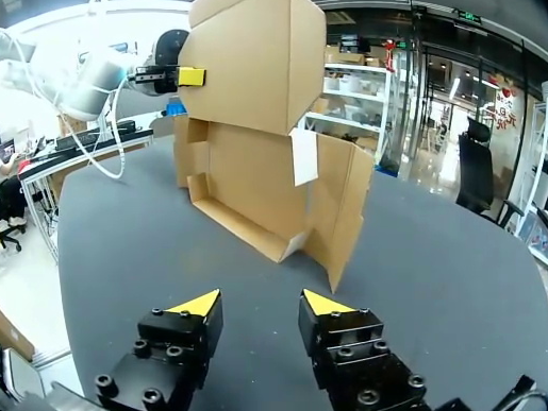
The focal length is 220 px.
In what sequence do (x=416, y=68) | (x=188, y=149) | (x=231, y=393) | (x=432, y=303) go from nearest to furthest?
(x=231, y=393) → (x=432, y=303) → (x=188, y=149) → (x=416, y=68)

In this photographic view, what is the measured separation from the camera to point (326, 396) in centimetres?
11.0

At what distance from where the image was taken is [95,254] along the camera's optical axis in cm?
21.5

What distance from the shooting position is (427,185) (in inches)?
108.74

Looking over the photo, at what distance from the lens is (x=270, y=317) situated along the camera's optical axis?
0.176 meters

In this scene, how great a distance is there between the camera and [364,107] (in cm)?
246.6

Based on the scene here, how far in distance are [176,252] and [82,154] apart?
1.258 meters

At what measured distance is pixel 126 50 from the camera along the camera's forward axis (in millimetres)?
1136

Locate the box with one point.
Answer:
(251, 87)

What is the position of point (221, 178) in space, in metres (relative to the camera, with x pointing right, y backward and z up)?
(-0.080, -0.337, 0.041)

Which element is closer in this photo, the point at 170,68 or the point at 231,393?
the point at 231,393

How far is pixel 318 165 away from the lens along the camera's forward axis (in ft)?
0.692

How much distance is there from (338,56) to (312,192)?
2759 mm

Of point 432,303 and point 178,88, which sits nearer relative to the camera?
point 432,303

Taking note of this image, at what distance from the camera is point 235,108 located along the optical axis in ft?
0.700

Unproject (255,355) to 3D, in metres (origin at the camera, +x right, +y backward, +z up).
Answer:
(-0.012, -0.142, -0.113)

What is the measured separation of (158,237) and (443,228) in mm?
464

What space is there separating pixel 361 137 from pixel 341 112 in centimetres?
42.0
